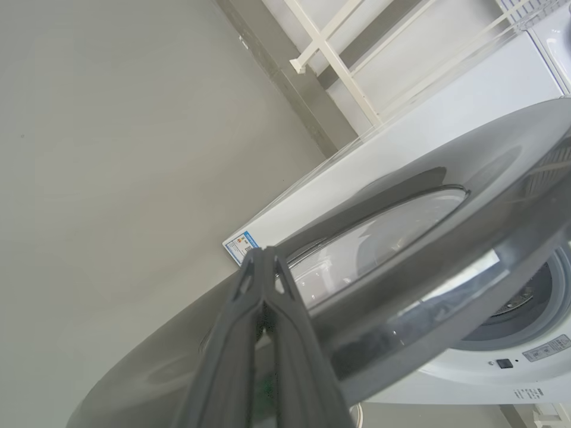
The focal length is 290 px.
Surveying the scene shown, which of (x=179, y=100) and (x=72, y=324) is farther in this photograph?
(x=179, y=100)

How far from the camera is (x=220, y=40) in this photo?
3.494 feet

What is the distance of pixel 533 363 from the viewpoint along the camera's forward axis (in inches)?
19.91

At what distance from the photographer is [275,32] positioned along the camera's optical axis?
1.144 metres

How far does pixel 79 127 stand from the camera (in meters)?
0.621

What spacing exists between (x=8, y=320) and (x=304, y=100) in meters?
1.038

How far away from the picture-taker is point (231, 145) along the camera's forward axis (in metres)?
0.914

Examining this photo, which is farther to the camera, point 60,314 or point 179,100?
point 179,100

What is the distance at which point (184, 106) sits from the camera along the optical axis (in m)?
0.839

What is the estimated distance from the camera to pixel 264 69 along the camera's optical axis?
115.2cm

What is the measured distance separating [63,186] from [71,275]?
0.189 m

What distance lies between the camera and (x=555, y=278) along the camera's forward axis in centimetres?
45.0

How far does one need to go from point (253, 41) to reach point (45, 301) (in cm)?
105.6

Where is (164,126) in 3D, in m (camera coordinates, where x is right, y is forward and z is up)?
(-0.330, 0.774, 0.239)

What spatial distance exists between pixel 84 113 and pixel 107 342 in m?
0.513

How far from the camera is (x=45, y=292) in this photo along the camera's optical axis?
0.475 m

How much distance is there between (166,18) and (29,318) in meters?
0.953

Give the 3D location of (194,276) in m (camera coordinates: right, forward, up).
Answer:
(-0.222, 0.683, -0.153)

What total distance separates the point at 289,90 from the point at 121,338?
0.968 meters

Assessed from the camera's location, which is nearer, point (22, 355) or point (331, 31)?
point (22, 355)

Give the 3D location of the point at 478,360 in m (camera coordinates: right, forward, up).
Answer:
(0.374, 0.562, -0.285)
